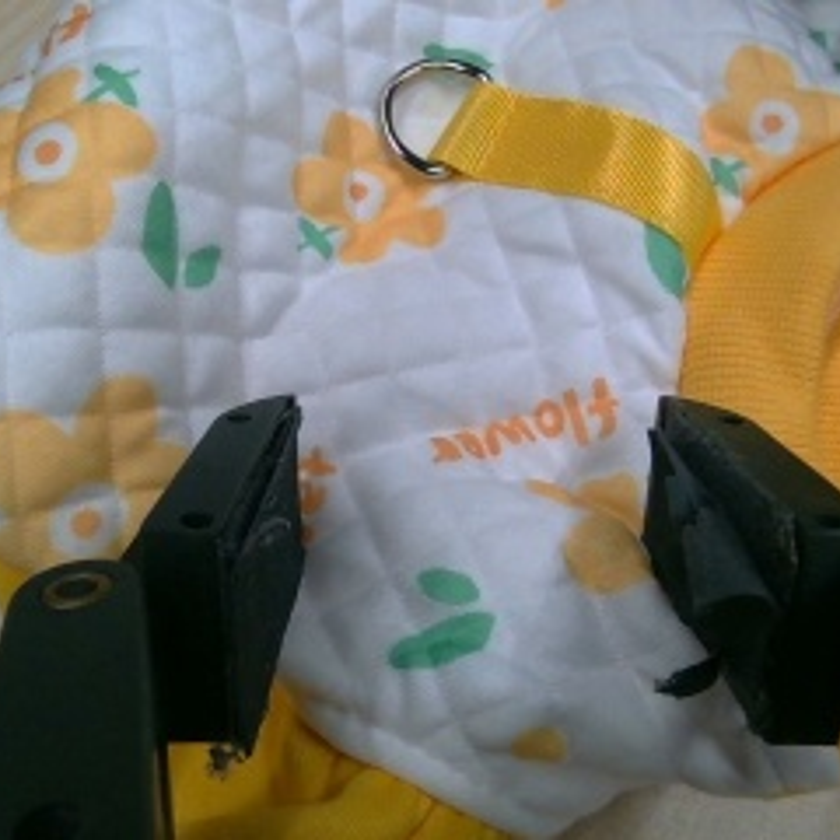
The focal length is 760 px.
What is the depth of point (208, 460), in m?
0.081
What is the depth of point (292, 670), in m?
0.092
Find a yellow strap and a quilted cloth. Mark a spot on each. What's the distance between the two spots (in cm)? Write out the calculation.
Yellow strap: pixel (565, 148), depth ≈ 11.2 cm
Quilted cloth: pixel (159, 253), depth ≈ 9.8 cm
Gap across the image ≈ 5.8 cm
Depth gap = 11.2 − 9.8 = 1.4 cm
Distance = √(gap across the image² + depth gap²) = √(5.8² + 1.4²) = 6.0 cm
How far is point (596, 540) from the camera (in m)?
0.090
